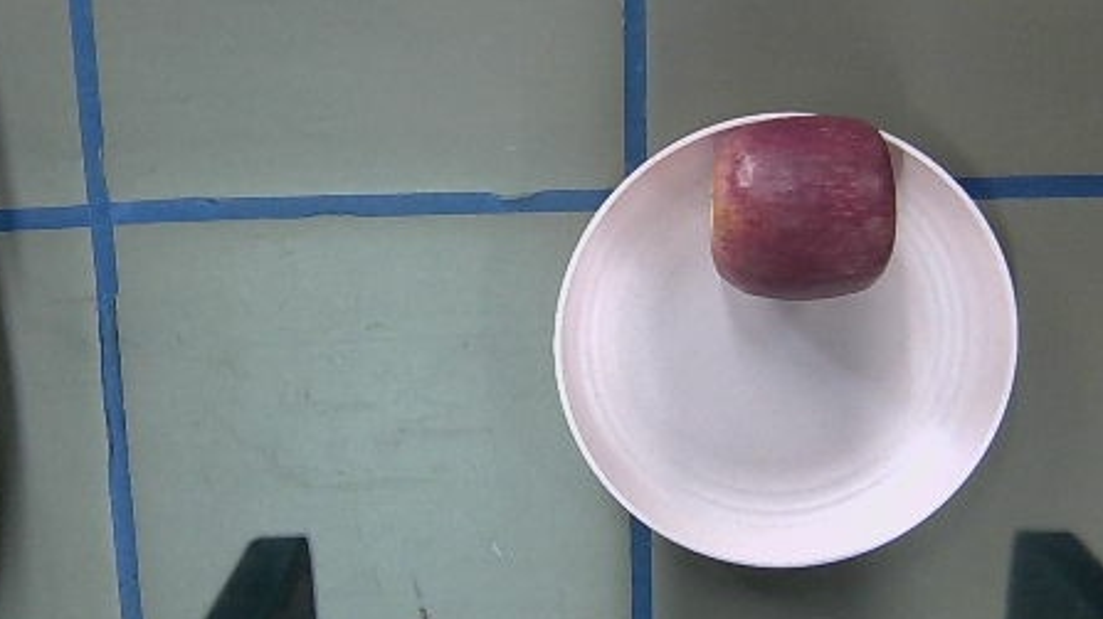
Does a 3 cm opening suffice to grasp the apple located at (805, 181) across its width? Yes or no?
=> No
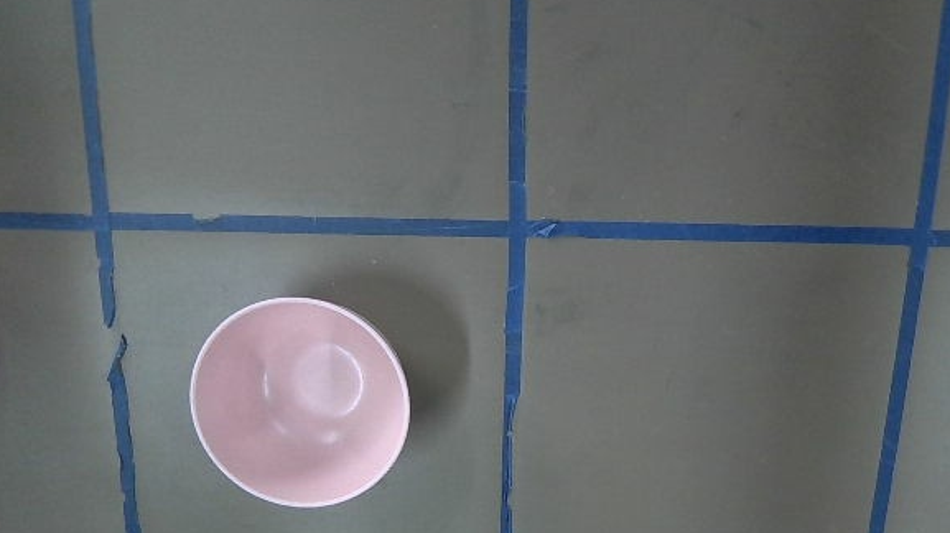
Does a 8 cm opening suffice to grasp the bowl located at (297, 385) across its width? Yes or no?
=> No
